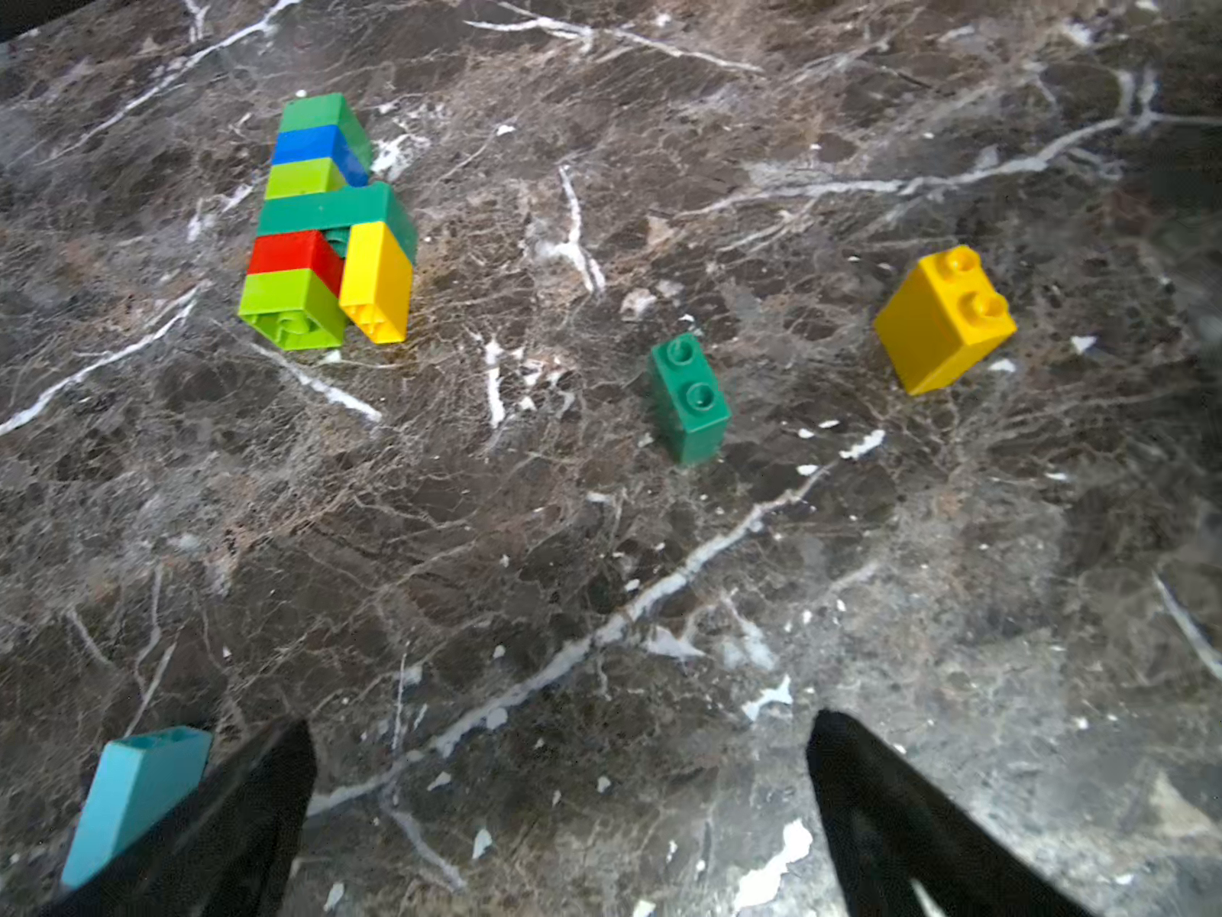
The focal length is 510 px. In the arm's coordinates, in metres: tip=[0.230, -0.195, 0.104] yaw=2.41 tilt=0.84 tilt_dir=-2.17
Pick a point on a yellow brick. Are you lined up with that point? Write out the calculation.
Yellow brick: at (944, 322)
Going straight down, the gripper lands at: (591, 694)
Offset right in the image ≈ 0.120 m
Offset up in the image ≈ 0.106 m
Image right, in the arm's axes = (cos(yaw), sin(yaw)) = (cos(2.41), sin(2.41)) = (-0.744, 0.668)
Image up, in the arm's axes = (-sin(yaw), cos(yaw)) = (-0.668, -0.744)
Move = offset right × image right + offset up × image up = 0.120 × (-0.744, 0.668) + 0.106 × (-0.668, -0.744) = (-0.160, 0.001) m
Target = tip + move = (0.230, -0.195) + (-0.160, 0.001) = (0.070, -0.194) m
Distance to move = √((-0.160)² + 0.001²) = 0.160 m
Lined up (within 0.02 m)? 0.160 ≥ 0.02, so no
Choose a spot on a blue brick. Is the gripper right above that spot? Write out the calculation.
Blue brick: at (318, 141)
Going straight down, the gripper lands at: (591, 694)
Offset right in the image ≈ -0.121 m
Offset up in the image ≈ 0.226 m
Image right, in the arm's axes = (cos(yaw), sin(yaw)) = (cos(2.41), sin(2.41)) = (-0.744, 0.668)
Image up, in the arm's axes = (-sin(yaw), cos(yaw)) = (-0.668, -0.744)
Move = offset right × image right + offset up × image up = -0.121 × (-0.744, 0.668) + 0.226 × (-0.668, -0.744) = (-0.061, -0.249) m
Target = tip + move = (0.230, -0.195) + (-0.061, -0.249) = (0.169, -0.444) m
Distance to move = √((-0.061)² + (-0.249)²) = 0.256 m
Lined up (within 0.02 m)? 0.256 ≥ 0.02, so no
